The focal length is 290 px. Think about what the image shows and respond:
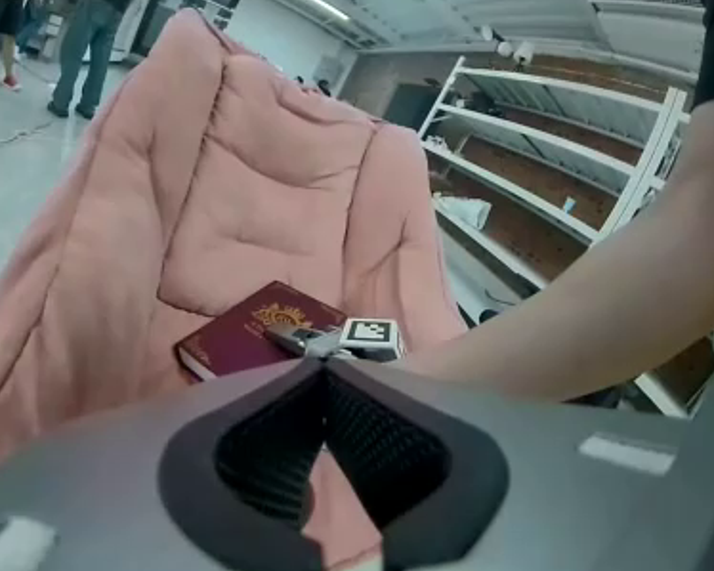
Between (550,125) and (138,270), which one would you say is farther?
(550,125)

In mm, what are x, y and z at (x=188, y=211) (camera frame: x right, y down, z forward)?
(-279, -114, 414)

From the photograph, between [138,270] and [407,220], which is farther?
[407,220]

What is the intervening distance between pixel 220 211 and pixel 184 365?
262 millimetres

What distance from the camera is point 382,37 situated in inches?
163.13

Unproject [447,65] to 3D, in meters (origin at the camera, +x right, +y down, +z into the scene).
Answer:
(1.374, -2.967, 3.218)

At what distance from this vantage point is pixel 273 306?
48.5cm

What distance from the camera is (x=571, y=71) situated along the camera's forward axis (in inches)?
76.93

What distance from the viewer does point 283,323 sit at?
0.423 meters

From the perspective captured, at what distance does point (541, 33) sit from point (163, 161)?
3.997 metres

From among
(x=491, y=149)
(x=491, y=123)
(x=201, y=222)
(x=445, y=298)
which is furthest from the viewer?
(x=491, y=149)

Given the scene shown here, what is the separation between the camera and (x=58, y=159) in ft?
3.746

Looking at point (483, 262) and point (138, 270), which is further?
point (483, 262)

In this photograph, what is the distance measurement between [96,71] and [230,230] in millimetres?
2527

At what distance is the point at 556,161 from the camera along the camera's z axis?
6.556 ft

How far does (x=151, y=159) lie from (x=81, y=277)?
0.683ft

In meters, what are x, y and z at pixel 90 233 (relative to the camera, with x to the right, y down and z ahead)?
(-0.246, -0.035, 0.200)

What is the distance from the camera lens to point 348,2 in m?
3.583

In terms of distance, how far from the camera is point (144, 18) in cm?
295.6

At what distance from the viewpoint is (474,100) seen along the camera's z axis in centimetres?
224.7

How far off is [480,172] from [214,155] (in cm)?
217.7

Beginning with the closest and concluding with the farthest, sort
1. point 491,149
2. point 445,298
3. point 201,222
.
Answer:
point 201,222
point 445,298
point 491,149

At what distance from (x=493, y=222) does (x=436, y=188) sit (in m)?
0.647
